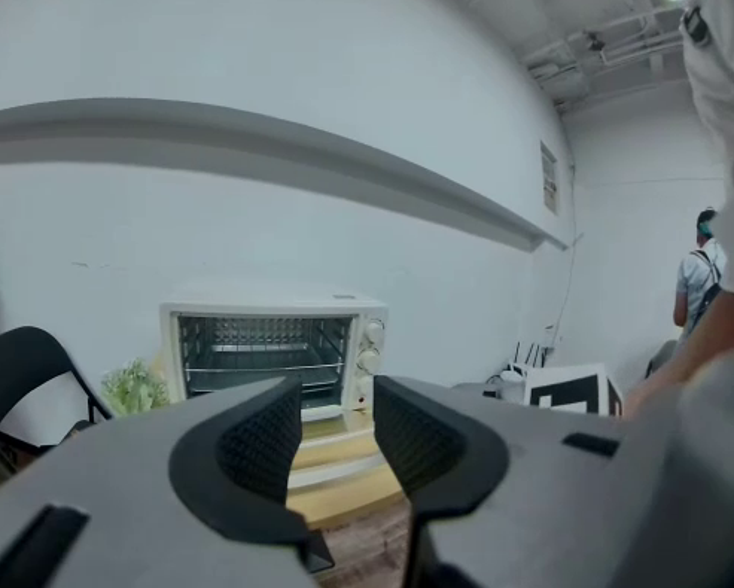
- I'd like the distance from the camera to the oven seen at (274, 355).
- About 593mm.
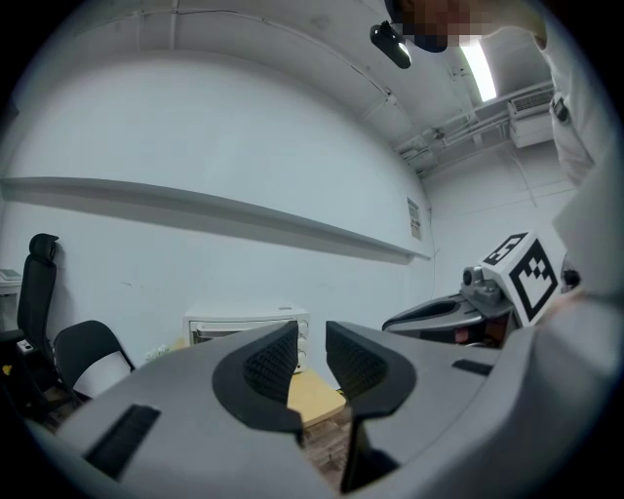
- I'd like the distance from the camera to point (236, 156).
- About 704mm.
